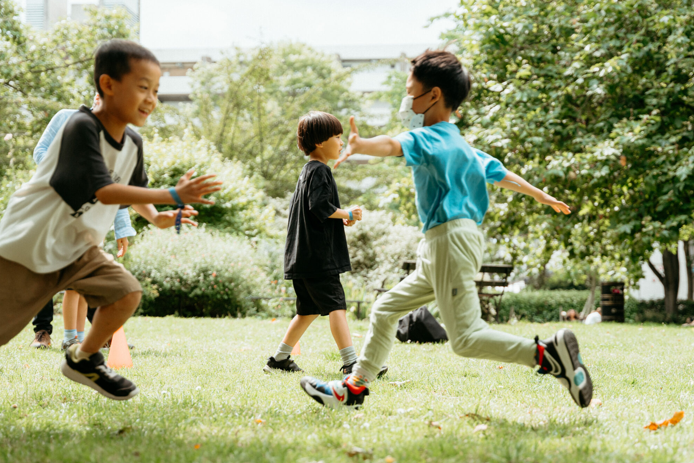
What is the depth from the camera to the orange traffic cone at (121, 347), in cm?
503.1
